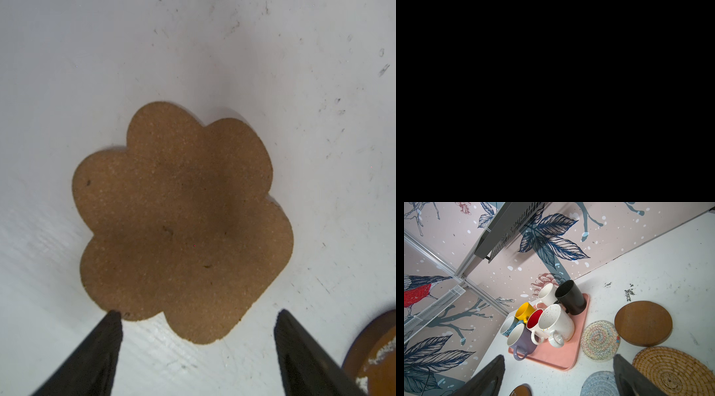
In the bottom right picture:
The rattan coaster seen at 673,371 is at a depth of 18.0 cm.
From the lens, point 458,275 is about 71.1 cm away.
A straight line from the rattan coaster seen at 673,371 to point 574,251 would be 50.1 cm long.
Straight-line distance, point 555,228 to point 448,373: 89.0 cm.
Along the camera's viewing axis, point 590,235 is 48.6 cm out.
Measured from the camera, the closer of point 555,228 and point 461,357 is point 555,228.
